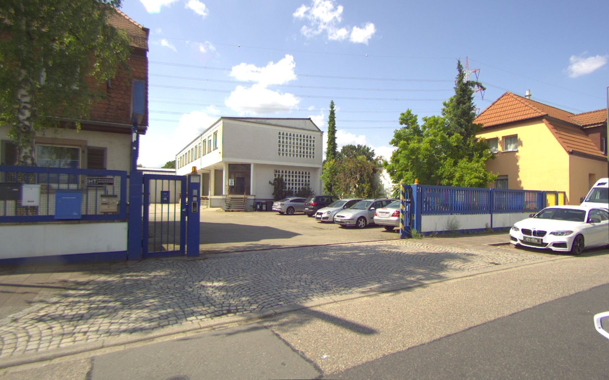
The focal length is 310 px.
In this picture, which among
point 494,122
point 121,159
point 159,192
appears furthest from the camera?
point 494,122

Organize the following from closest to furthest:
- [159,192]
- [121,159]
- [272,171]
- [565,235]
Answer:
[159,192] < [565,235] < [121,159] < [272,171]

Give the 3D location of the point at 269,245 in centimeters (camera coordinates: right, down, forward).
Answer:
(-112, 153, 937)

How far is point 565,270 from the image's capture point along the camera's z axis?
665cm

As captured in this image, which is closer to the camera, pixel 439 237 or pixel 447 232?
pixel 439 237

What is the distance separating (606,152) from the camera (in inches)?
822

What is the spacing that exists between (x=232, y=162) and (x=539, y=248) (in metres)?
30.4

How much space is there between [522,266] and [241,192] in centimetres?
2723

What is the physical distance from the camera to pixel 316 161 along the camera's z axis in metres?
34.6

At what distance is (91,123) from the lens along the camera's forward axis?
9891 mm

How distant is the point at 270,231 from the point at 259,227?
189 centimetres

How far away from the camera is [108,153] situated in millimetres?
10537

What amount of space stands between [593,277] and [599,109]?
70.0ft

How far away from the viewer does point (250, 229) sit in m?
14.5

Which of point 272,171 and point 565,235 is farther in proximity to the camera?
point 272,171

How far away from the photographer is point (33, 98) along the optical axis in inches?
288

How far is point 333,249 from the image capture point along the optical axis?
344 inches

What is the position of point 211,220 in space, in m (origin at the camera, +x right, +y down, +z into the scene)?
(-5.69, 1.63, 18.71)

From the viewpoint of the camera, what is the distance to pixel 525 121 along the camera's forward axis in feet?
63.1

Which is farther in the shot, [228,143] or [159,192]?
[228,143]

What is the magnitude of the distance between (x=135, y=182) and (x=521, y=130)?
20905mm

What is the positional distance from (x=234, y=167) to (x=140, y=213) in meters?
28.6

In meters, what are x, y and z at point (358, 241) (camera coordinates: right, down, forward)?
(1.71, 1.54, 10.24)
